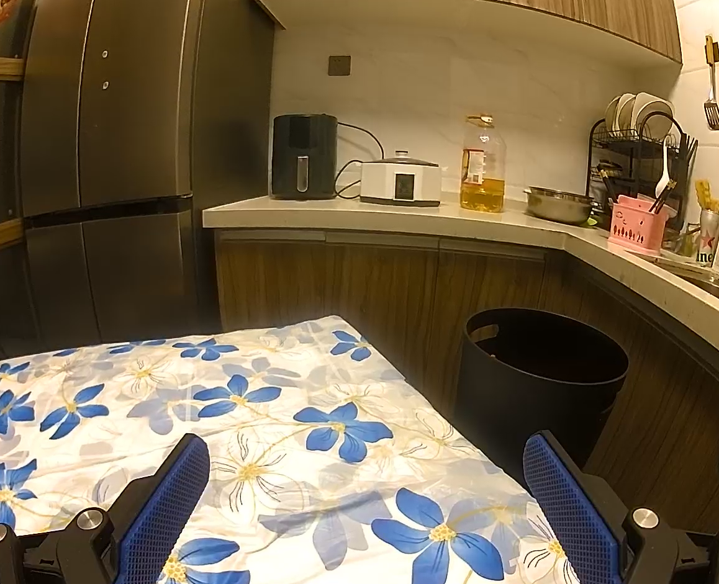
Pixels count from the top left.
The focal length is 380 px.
estimated depth of pixel (406, 304): 1019 mm
pixel (476, 306) z-depth: 1003 mm
proximity winner pixel (198, 469) vs pixel (397, 189): Pixel (198, 469)
